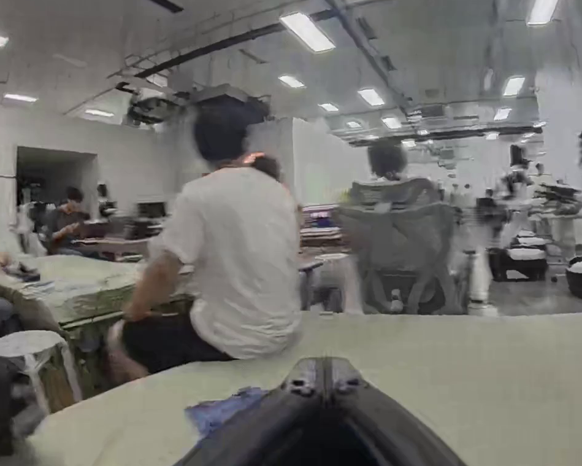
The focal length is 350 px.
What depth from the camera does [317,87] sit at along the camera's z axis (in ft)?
26.45

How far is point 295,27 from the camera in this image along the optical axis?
4.10 m

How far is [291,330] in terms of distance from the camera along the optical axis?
116.6 cm

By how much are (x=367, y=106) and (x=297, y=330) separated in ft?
25.97

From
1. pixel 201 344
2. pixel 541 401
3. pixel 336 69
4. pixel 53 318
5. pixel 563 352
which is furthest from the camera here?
pixel 336 69

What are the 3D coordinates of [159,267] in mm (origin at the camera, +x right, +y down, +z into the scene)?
(-399, 108, 1015)

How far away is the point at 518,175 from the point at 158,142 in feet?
23.59

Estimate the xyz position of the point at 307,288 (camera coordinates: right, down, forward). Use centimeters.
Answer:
(8.7, 29.8, 186.8)

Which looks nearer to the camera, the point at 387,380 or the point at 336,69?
the point at 387,380

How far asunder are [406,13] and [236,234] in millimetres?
6974

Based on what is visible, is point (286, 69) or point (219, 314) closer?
point (219, 314)

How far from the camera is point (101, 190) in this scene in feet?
18.19

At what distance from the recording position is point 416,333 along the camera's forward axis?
1.11 meters

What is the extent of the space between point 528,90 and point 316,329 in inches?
296.14

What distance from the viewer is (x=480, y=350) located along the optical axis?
2.940 ft

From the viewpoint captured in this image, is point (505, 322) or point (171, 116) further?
point (171, 116)

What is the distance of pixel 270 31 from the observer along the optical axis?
466.7 centimetres

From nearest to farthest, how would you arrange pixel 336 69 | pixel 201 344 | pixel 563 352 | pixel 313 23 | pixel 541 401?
pixel 541 401 → pixel 563 352 → pixel 201 344 → pixel 313 23 → pixel 336 69

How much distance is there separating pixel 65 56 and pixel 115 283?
23.737 feet

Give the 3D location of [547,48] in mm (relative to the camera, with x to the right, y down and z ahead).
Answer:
(4470, -3220, 4435)

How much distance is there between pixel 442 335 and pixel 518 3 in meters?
7.03

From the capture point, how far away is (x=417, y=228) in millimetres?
1289

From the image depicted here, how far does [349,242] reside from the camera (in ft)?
4.89
